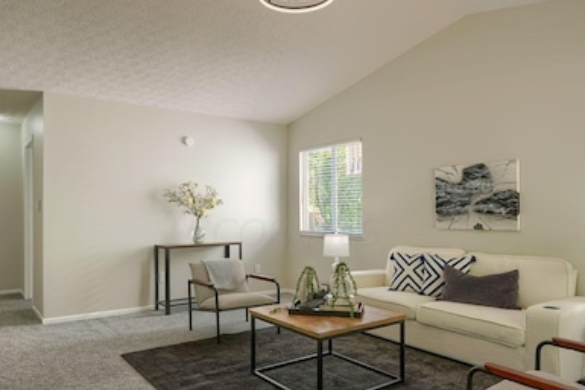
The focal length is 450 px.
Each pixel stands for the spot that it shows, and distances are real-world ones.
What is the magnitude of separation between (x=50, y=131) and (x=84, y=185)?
2.21ft

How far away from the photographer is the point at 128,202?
18.0 feet

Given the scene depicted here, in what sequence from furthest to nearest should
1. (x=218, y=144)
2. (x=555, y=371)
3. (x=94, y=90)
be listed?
(x=218, y=144) > (x=94, y=90) > (x=555, y=371)

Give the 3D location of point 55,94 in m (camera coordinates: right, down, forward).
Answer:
(-2.61, -1.09, 5.04)

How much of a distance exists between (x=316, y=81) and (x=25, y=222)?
4.74 meters

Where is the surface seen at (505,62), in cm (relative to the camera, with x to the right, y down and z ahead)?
(193, -119, 430)

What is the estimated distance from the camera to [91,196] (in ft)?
17.2

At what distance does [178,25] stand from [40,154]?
2.40 m

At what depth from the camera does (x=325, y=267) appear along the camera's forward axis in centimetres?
622

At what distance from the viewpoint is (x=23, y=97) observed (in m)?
5.26

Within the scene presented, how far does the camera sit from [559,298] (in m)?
3.58

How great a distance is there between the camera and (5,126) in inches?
265

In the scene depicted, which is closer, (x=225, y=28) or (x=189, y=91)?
(x=225, y=28)

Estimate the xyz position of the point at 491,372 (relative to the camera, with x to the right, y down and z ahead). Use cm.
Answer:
(86, 77, 193)

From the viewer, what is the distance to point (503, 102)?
14.1 feet

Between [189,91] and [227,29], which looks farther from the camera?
[189,91]

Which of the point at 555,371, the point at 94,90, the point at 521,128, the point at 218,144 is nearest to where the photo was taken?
the point at 555,371

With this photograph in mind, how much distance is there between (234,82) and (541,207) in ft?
11.2

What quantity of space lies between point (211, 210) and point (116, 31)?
270cm

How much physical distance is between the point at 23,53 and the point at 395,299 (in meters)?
4.07

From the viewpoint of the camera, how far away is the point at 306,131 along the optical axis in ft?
21.7

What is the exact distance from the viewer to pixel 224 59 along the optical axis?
4771 millimetres

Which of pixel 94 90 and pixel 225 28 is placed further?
pixel 94 90
